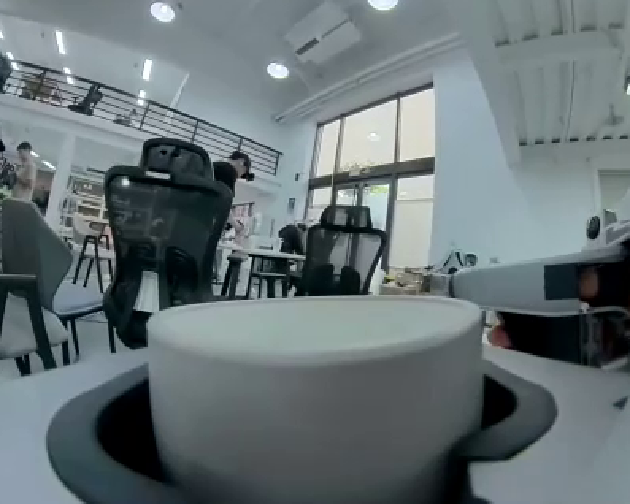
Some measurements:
**which is deeper point column 421, row 271 or point column 283, row 152
Answer in a sentence.**
Between point column 283, row 152 and point column 421, row 271, the one that lies farther from the camera is point column 283, row 152.

**Along the viewing direction, how far away is point column 451, row 192? Tell me briefly.**
The camera is separated from point column 451, row 192 by 10.6ft.

**What's the distance to point column 414, row 274 from the camera position? Tell me briefly.**
From the lens, point column 414, row 274 is about 10.9ft away.

**Please estimate how far point column 414, row 274 lies from point column 283, row 152. Answer in a sentence.**
The straight-line distance between point column 414, row 274 and point column 283, row 152 is 16.2ft.

**I'd like the distance from the camera to point column 426, row 145. Tell me briefly.**
Point column 426, row 145 sits 12.4ft from the camera.

**Give me the depth of point column 359, row 263. Answer in a sentence.**
The camera sees point column 359, row 263 at a depth of 4.6ft.

**How far back from the lens is point column 354, row 11? Tell me briefly.**
The depth of point column 354, row 11 is 10.3ft.

